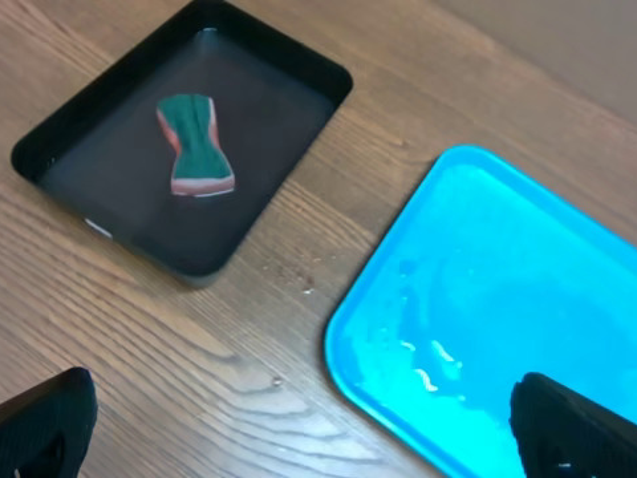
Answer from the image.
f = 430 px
**Question:** From the camera, how far is the light blue plate near 503,292? No need to be exact. Use a full sentence.
**Answer:** The range from the camera to the light blue plate near 503,292 is 0.40 metres.

**Question:** How far to the side of the end effector does the black tray near 96,154 lie? No need to be exact. Use a full sentence.
**Answer:** The side offset from the fingertips to the black tray near 96,154 works out to 0.18 metres left.

**Question:** How deep is the black tray near 96,154 relative to the fingertips, in the gripper's pointing direction? No need to be exact. Use a full sentence.
**Answer:** The fingertips would draw level with the black tray near 96,154 after a forward move of 0.30 metres.

**Question:** Sideways move to line up with the light blue plate near 503,292, please. No need to be exact. Use a full sentence.
**Answer:** The off-center distance of the light blue plate near 503,292 from the gripper centerline is 0.19 metres right.

